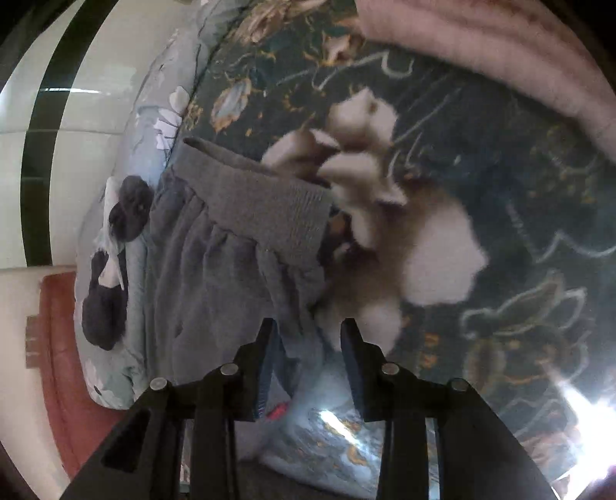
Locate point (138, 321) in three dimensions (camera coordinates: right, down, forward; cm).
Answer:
(-41.9, 13.8, 46.4)

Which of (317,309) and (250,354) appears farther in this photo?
(317,309)

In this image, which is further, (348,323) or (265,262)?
(265,262)

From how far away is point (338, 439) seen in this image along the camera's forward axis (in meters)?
0.140

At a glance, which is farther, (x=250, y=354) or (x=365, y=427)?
(x=365, y=427)

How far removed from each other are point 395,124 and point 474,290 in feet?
0.304

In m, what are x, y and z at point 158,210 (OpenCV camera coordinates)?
(-0.201, -0.074, 0.267)

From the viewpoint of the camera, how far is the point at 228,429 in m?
0.053

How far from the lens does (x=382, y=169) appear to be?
114 mm

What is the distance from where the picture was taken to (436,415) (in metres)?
0.061

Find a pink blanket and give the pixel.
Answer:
(500,57)

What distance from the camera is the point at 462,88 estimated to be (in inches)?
3.03

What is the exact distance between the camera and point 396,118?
0.104 metres

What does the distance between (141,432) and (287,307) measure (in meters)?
0.109

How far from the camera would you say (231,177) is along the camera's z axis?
0.560 feet

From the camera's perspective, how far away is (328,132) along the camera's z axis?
5.23 inches

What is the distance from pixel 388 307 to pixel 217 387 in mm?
88

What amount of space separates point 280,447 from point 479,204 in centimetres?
25.2

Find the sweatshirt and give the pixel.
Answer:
[216, 277]
